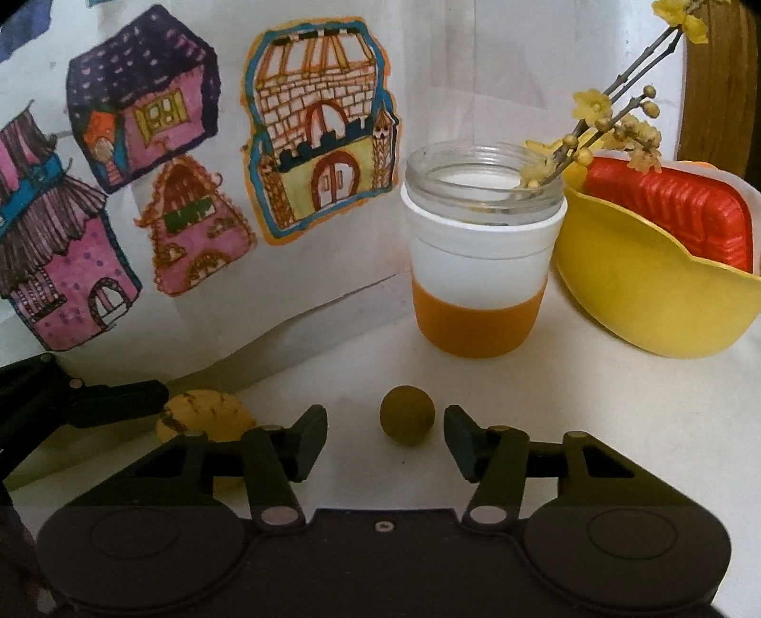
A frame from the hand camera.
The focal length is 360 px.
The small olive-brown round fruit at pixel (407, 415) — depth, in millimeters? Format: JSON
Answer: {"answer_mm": 161}
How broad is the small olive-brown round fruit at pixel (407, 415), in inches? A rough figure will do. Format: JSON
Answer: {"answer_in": 1}
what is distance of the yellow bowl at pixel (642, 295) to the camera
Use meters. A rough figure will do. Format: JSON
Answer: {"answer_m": 0.15}
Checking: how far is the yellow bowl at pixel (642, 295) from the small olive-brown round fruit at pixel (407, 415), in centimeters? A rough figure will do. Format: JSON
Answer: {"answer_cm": 14}
